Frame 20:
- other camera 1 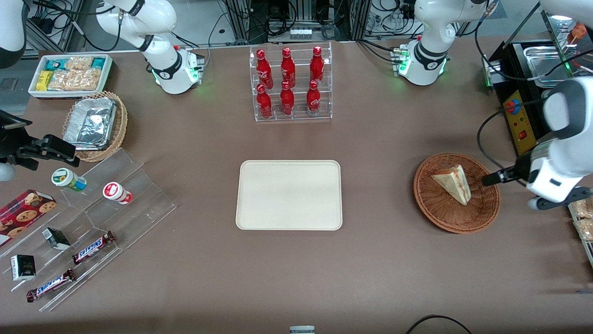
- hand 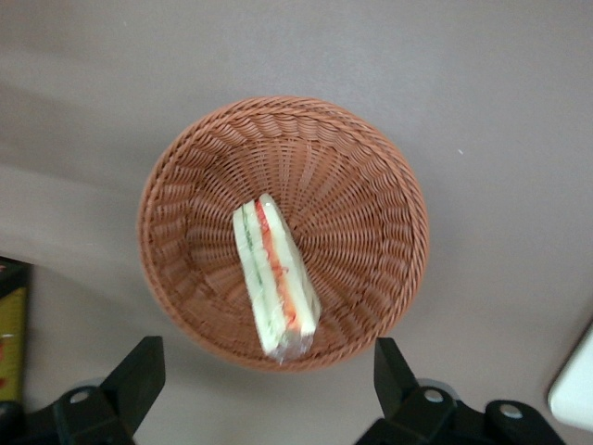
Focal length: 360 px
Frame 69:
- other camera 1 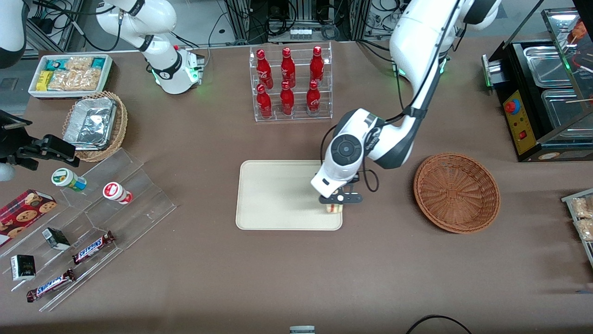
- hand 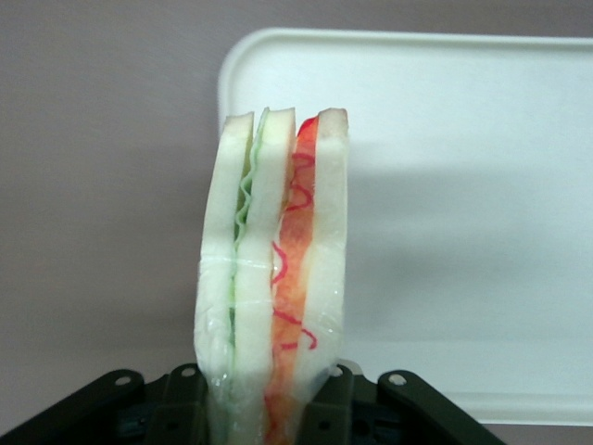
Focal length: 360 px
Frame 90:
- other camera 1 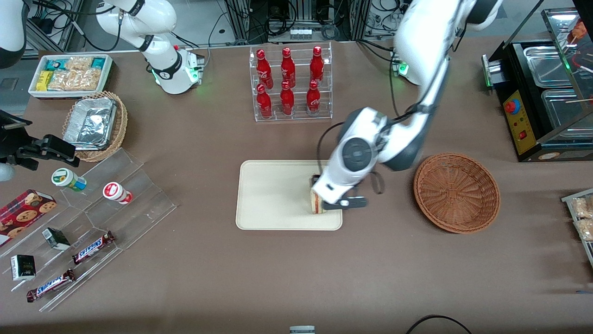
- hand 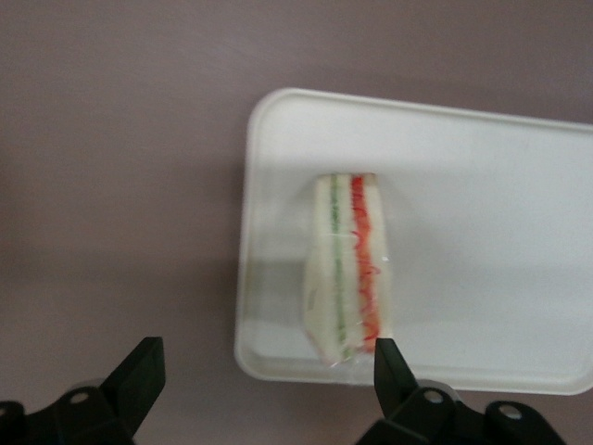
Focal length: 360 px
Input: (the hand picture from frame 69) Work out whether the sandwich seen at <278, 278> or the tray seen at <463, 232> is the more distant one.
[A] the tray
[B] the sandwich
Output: A
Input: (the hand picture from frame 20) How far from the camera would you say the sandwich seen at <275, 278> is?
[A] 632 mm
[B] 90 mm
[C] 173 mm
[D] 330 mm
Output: D
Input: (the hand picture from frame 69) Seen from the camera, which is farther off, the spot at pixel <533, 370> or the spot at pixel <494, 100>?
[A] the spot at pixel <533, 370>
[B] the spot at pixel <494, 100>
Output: A
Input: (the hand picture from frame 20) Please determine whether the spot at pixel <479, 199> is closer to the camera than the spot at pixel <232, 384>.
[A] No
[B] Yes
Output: B
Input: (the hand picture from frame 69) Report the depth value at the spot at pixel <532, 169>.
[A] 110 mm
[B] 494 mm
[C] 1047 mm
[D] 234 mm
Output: D
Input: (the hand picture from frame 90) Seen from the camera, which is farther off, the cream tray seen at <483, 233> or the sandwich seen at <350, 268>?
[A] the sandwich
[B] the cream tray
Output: B
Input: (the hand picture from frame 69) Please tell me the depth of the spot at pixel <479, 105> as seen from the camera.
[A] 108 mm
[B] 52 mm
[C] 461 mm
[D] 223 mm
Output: D
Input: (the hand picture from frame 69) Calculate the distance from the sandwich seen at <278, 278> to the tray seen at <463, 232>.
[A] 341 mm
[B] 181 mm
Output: B
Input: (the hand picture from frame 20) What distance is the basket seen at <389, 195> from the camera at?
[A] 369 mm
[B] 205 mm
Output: A
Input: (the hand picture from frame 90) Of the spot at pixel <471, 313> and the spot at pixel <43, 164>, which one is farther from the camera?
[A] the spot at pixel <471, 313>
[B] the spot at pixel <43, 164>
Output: A
